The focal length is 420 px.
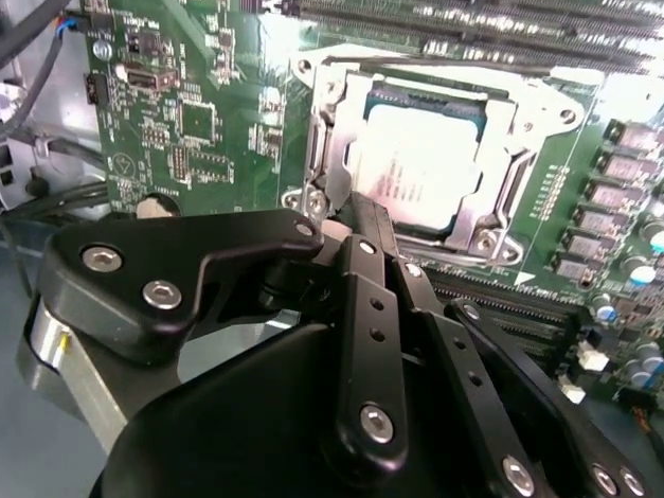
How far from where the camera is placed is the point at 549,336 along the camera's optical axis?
0.598 feet

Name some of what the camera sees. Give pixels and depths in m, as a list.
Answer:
- motherboard [185,113]: 0.179 m
- cpu [423,166]: 0.156 m

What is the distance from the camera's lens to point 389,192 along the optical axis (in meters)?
0.164

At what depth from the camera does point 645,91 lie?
134 mm

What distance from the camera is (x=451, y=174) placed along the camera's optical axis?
156 millimetres

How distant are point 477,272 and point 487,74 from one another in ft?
0.261

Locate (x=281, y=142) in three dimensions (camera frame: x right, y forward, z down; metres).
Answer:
(-0.021, 0.174, -0.044)

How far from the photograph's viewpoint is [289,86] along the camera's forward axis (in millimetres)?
162

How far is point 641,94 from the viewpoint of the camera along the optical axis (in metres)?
0.134

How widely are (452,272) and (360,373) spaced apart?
0.394 feet

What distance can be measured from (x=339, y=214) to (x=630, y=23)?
0.109m

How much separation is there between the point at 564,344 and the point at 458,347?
0.350ft

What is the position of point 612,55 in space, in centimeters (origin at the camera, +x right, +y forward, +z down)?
(8.8, 13.0, -6.1)

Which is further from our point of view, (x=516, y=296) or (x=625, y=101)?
(x=516, y=296)

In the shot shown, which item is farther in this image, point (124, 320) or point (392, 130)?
point (392, 130)

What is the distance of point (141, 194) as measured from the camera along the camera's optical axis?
20.6cm

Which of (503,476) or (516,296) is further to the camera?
(516,296)

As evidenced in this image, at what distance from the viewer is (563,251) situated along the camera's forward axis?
0.164 meters
